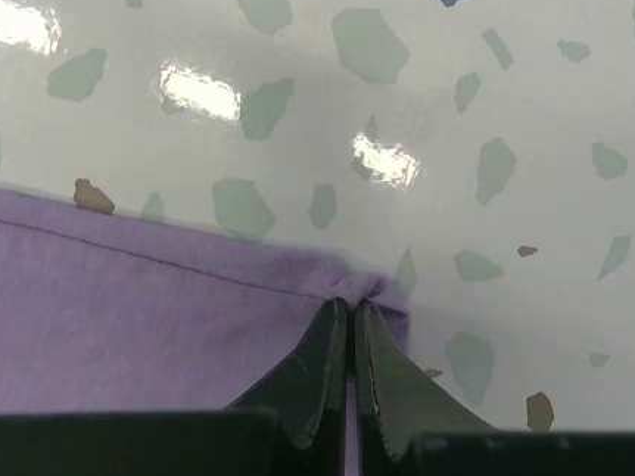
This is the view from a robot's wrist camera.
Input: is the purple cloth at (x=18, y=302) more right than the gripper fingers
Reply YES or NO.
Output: NO
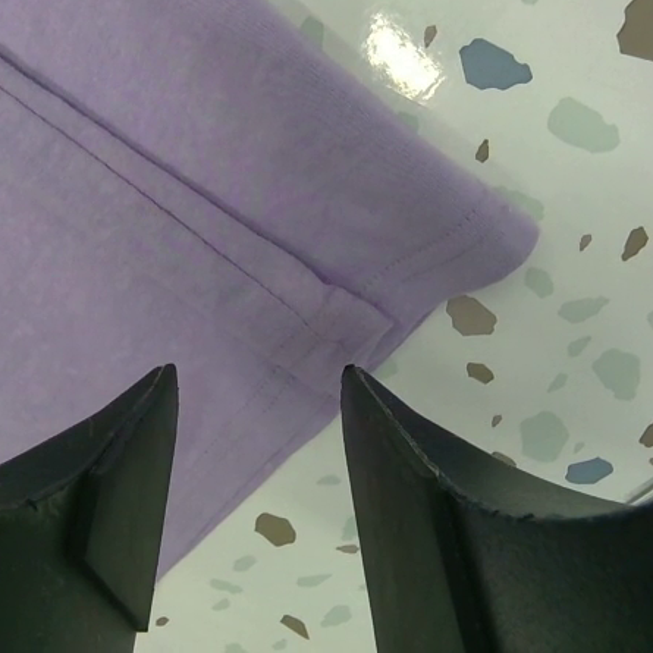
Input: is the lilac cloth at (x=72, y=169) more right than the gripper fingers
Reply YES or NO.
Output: NO
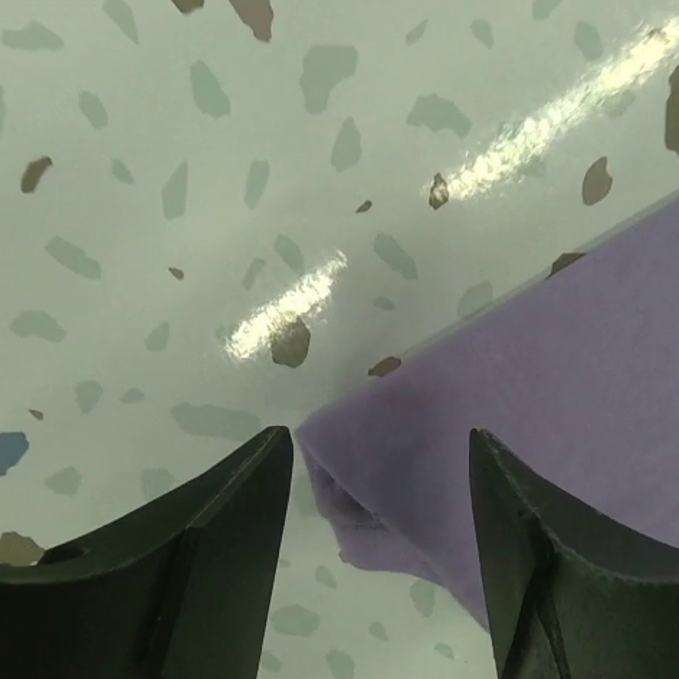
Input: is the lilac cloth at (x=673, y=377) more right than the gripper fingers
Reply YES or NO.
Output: YES
